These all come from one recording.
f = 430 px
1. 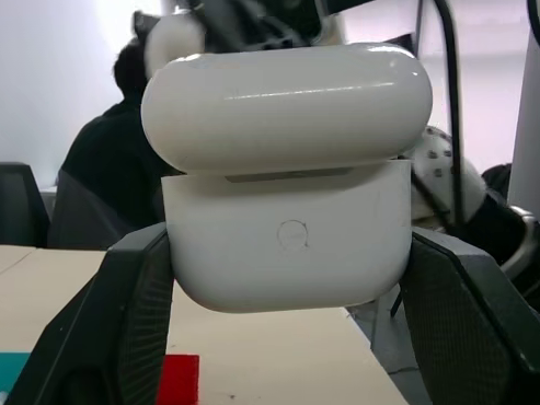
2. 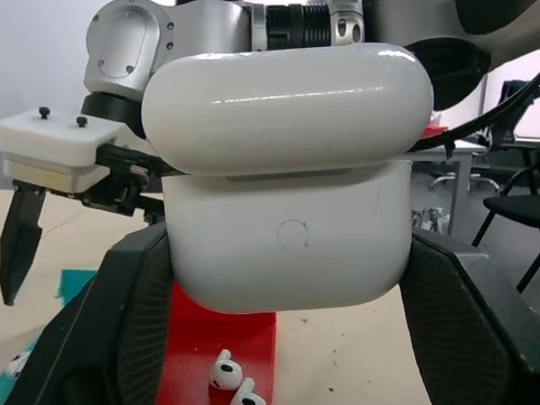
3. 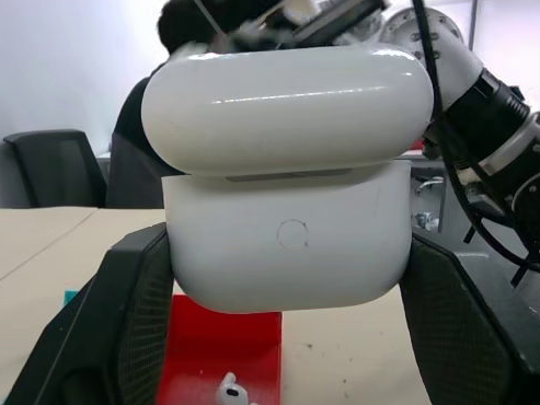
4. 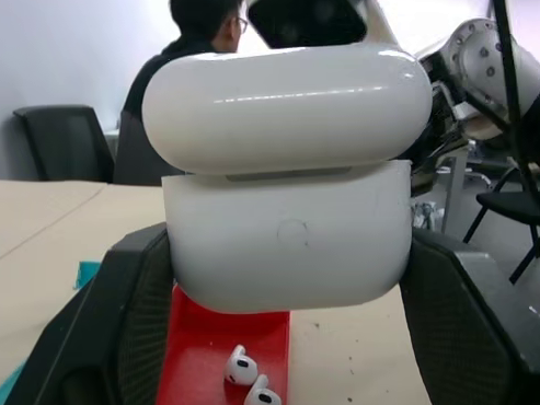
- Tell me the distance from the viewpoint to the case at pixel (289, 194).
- About 8.4 cm.
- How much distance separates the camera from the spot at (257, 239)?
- Maybe 8.4 cm.
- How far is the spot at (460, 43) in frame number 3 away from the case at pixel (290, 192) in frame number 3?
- ~23.9 cm
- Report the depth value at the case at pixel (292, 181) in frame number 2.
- Around 8.4 cm.
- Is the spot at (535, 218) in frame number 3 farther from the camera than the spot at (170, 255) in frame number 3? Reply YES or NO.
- YES.
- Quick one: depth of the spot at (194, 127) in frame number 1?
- It's roughly 7.5 cm from the lens.
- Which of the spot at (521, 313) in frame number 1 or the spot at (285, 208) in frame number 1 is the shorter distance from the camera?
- The spot at (521, 313) in frame number 1, it seems.
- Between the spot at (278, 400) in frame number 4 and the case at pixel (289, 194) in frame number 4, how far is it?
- That's roughly 17.9 cm.
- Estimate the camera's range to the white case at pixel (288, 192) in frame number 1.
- It's 8.5 cm away.
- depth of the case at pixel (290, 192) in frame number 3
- The case at pixel (290, 192) in frame number 3 sits about 8.4 cm away.
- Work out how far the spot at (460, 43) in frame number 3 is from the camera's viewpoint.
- About 27.0 cm from the camera.
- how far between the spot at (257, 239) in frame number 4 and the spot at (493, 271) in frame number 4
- Estimated: 4.2 cm.
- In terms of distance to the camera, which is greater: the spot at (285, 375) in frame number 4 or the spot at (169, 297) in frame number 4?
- The spot at (285, 375) in frame number 4, I'd say.
